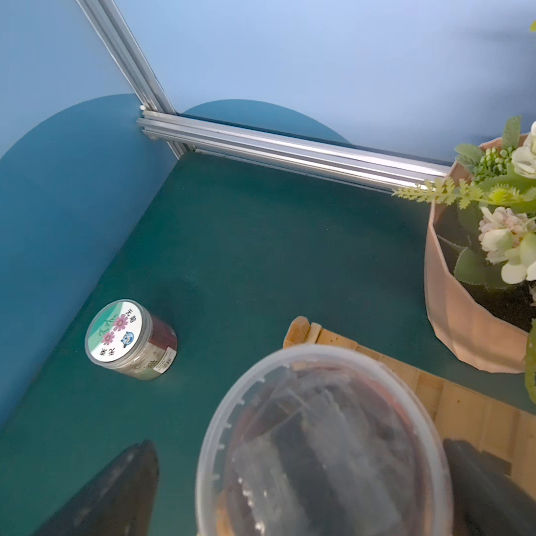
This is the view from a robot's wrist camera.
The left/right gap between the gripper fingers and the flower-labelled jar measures 20.5 cm left.
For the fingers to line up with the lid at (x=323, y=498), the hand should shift 0.7 cm right.
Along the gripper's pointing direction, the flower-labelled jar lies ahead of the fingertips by 26.8 cm.
